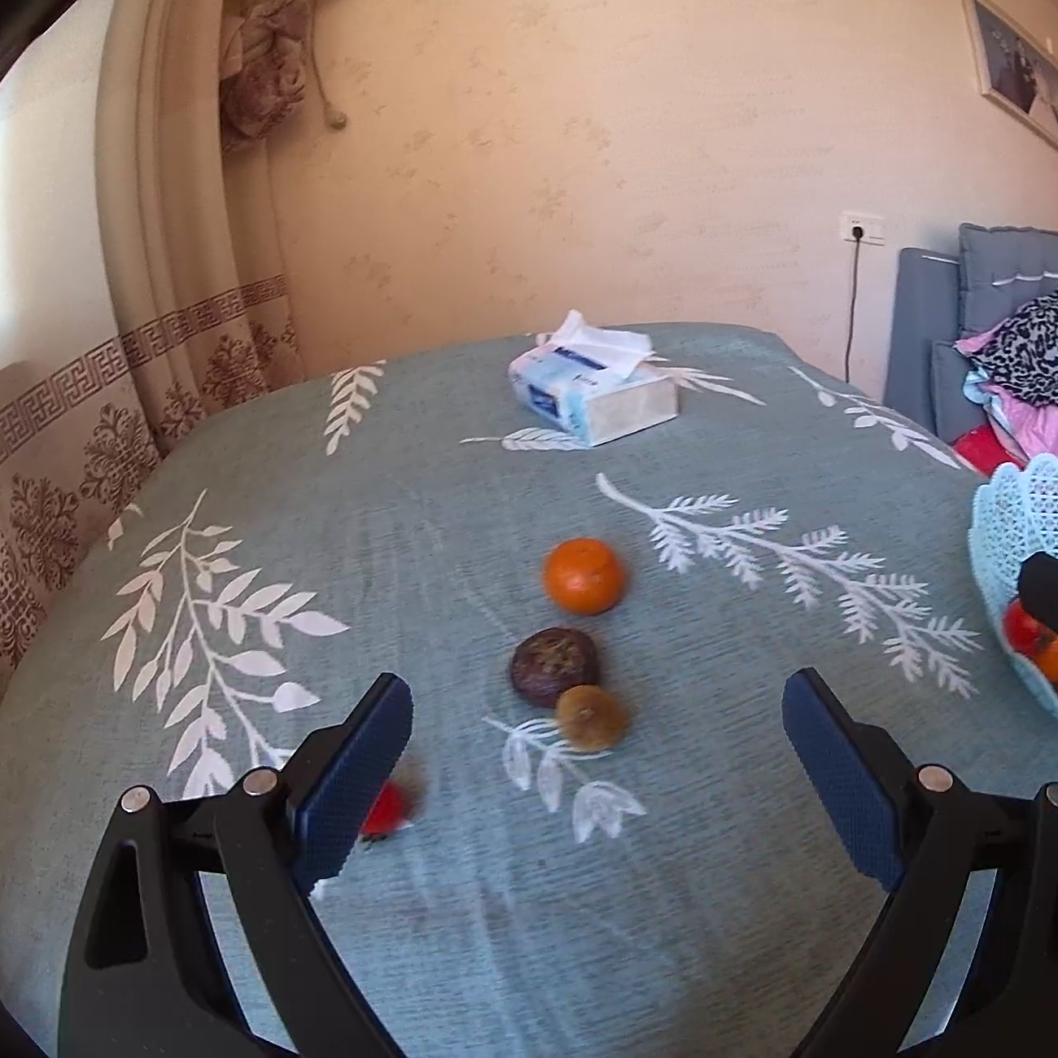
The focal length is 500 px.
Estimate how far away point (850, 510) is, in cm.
31.3
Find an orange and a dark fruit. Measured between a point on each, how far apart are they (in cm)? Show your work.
Orange: pixel (582, 570), depth ≈ 24.1 cm
Dark fruit: pixel (559, 659), depth ≈ 20.6 cm
Offset in the image plane ≈ 3.6 cm
Depth offset = 24.1 - 20.6 = 3.5 cm
Straight-line distance = sqrt(offset in the image plane^2 + depth offset^2) = sqrt(3.6^2 + 3.5^2) = 5.0 cm
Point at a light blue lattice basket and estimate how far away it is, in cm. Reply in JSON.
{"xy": [1007, 509], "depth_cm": 23.8}
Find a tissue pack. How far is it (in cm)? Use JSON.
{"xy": [595, 402], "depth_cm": 36.8}
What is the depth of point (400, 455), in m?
0.396
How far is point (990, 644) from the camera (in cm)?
21.1
